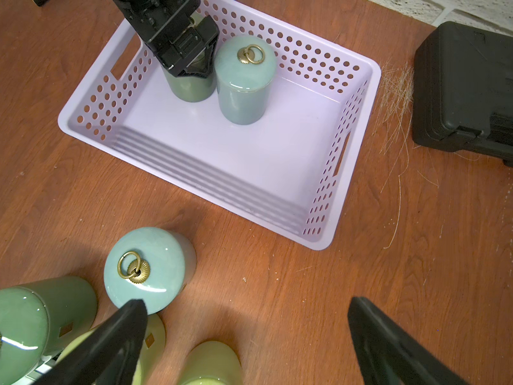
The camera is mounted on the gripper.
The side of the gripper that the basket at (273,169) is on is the right.
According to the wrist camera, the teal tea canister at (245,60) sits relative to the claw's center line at 0.101 metres up.
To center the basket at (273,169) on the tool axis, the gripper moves 0.034 metres to the right and 0.035 metres down.
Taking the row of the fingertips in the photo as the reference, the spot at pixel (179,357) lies below it.
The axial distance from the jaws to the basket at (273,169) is 0.251 metres.
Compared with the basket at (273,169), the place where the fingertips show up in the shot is lower.
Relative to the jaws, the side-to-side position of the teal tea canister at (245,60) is 0.008 metres to the left.
